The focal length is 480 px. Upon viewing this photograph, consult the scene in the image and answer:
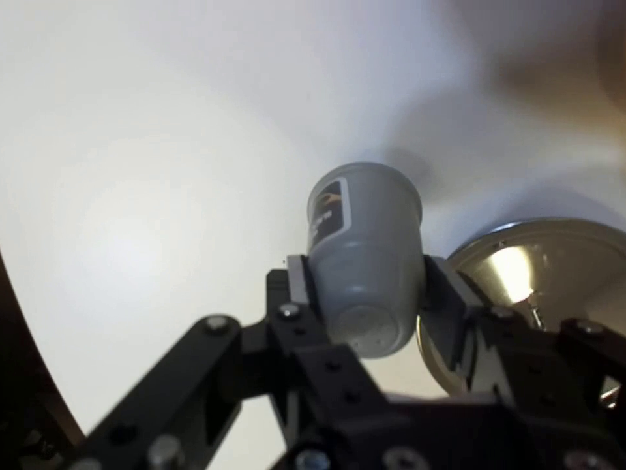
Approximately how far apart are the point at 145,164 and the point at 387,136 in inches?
4.98

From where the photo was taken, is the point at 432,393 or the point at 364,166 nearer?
the point at 364,166

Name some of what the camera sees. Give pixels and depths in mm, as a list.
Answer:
- lidded metal pan [593, 281]: 226 mm

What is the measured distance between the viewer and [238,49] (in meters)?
0.220

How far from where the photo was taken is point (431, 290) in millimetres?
161

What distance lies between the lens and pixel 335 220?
6.75 inches

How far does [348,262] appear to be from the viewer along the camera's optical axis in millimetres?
153

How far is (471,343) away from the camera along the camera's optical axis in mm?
132

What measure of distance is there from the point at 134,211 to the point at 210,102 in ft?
0.260

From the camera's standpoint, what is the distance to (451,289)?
14.5 centimetres

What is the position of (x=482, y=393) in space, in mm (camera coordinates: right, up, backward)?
(37, -35, -108)

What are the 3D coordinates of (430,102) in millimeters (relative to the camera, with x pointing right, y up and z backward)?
(51, 58, -214)

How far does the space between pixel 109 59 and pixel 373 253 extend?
172 mm

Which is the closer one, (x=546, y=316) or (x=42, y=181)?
(x=546, y=316)

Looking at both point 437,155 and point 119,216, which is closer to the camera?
point 437,155

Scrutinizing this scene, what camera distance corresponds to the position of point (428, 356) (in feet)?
0.807

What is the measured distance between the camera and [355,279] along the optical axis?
5.85 inches
